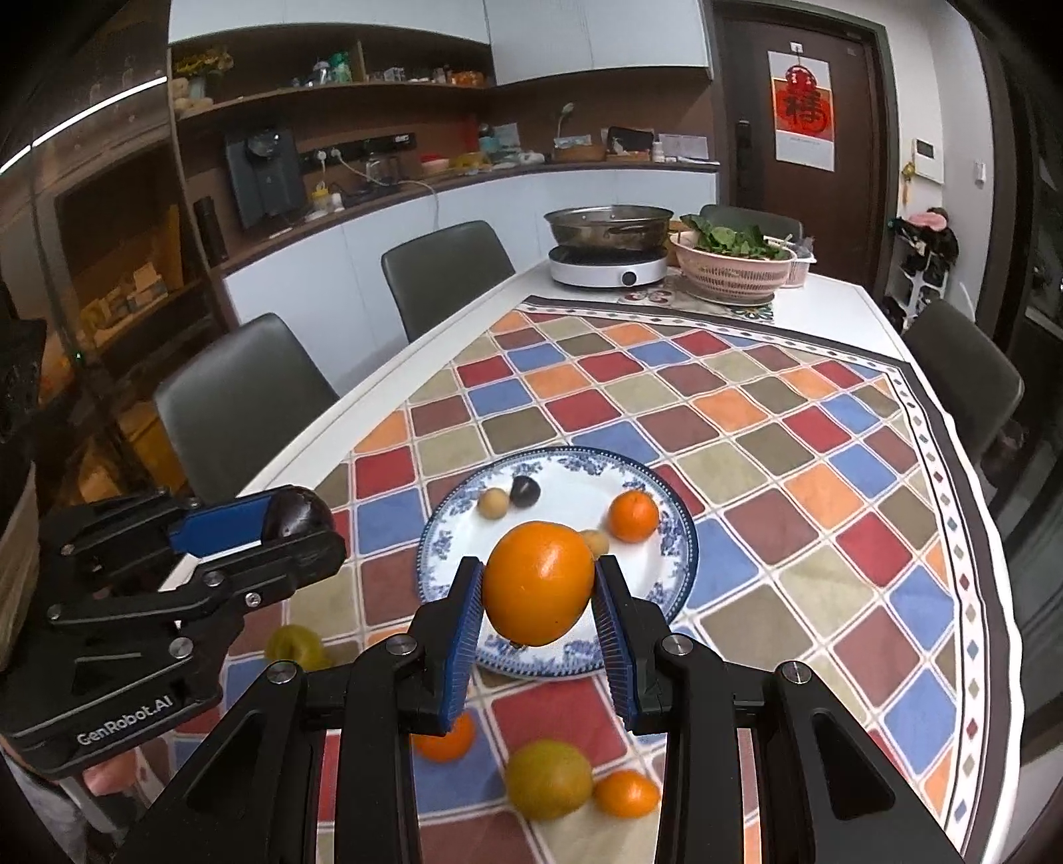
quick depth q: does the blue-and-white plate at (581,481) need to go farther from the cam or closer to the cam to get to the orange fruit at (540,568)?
Closer.
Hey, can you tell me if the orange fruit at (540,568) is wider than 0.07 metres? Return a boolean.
False
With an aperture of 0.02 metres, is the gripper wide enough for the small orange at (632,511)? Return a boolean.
False
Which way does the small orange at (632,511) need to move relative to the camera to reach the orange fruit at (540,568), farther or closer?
Closer.
